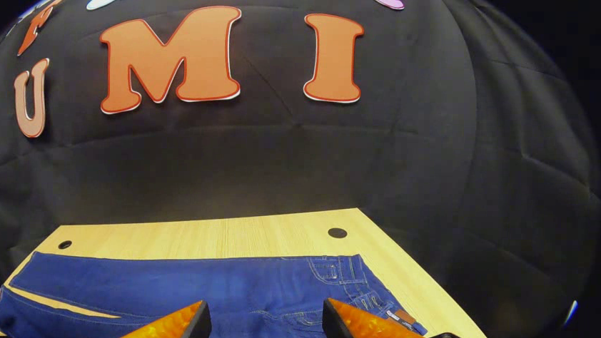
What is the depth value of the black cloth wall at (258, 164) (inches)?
From the lens, the black cloth wall at (258, 164) is about 21.0 in away.
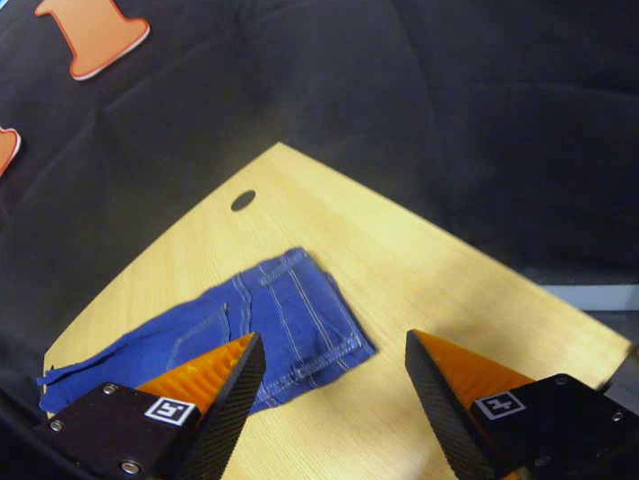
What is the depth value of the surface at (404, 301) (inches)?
From the lens, the surface at (404, 301) is about 9.2 in away.
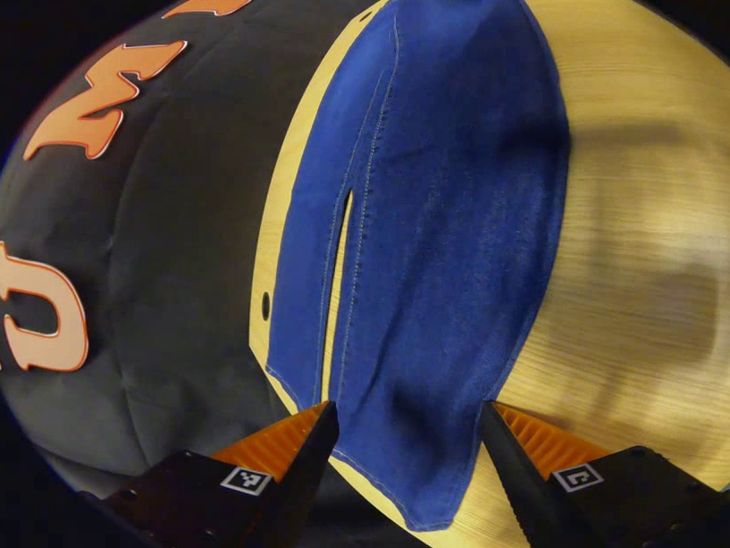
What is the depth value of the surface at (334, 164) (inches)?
From the lens, the surface at (334, 164) is about 12.7 in away.
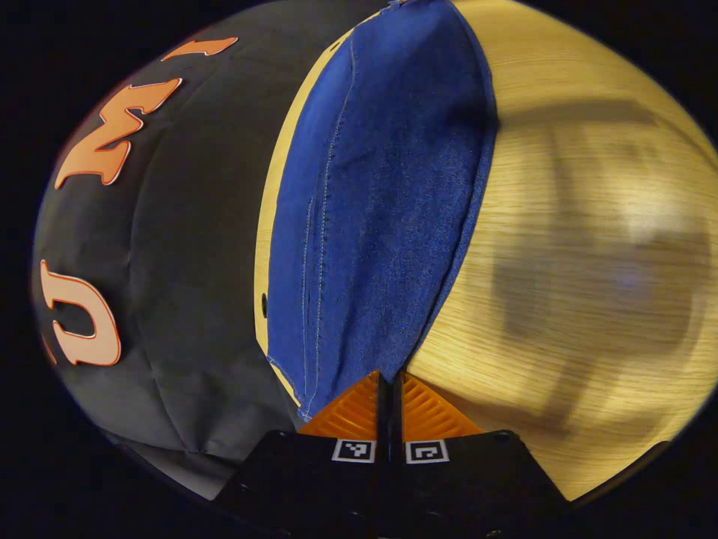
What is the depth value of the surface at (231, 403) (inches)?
From the lens, the surface at (231, 403) is about 20.4 in away.
